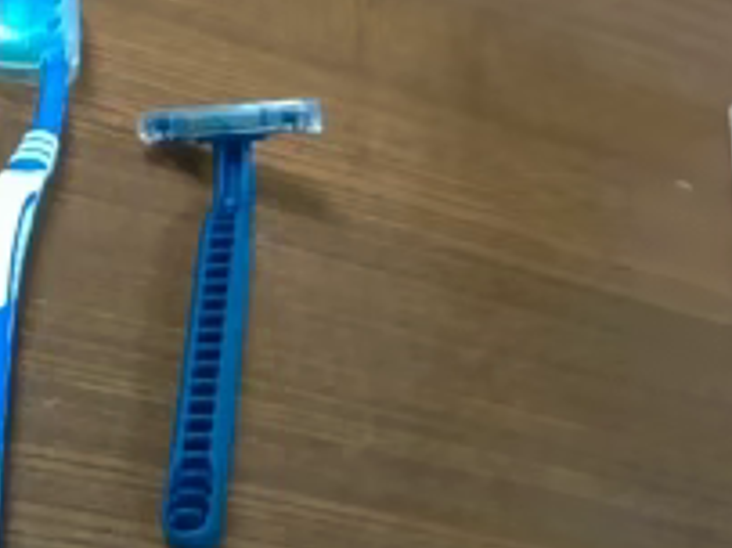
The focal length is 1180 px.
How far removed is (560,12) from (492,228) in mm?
108

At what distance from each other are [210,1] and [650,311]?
145mm

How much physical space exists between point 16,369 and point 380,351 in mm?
86

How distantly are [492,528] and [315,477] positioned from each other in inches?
1.63

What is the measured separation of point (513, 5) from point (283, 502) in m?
0.205

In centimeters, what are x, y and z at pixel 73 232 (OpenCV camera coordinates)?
(-6.6, -0.9, 25.9)

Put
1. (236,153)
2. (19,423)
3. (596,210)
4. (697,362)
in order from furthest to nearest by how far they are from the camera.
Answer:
(596,210)
(697,362)
(236,153)
(19,423)

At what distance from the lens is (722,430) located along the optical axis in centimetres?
30.7

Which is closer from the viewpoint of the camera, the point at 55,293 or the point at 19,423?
the point at 19,423

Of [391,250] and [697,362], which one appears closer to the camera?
[391,250]

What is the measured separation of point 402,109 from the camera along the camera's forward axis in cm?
33.2

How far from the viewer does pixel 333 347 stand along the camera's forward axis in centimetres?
27.0

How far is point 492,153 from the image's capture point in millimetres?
337

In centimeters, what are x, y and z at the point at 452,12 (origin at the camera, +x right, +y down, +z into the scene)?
(2.4, -7.9, 36.9)

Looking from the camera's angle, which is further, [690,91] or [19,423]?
[690,91]

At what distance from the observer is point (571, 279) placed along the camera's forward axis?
1.043 ft

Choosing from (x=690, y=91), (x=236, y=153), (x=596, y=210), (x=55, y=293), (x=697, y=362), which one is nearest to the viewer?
(x=55, y=293)

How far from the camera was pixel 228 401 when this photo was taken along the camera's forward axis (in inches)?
9.29

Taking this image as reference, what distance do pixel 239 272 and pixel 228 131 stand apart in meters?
0.039

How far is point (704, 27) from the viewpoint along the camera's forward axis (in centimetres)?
42.4

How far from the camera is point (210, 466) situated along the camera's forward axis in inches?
8.85

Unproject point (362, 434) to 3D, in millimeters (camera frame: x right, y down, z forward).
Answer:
(-2, 35, 259)

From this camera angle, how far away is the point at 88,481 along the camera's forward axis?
0.223m
